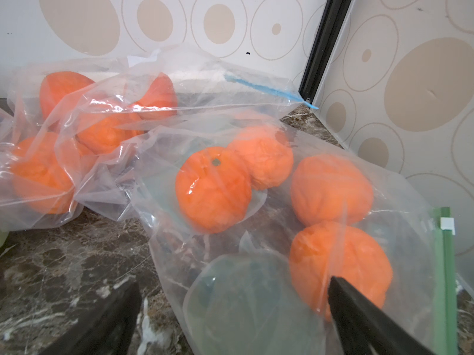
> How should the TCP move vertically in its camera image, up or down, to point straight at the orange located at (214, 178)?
Up
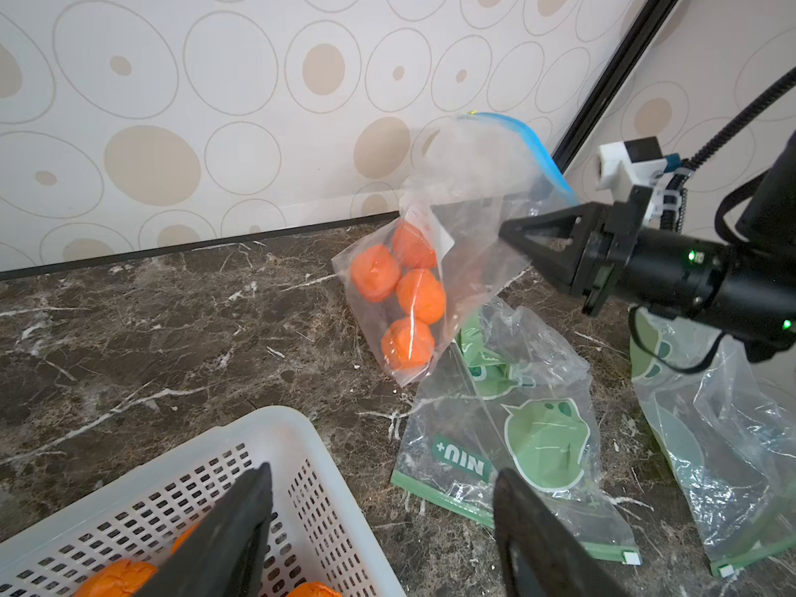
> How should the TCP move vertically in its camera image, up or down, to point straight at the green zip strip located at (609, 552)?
Down
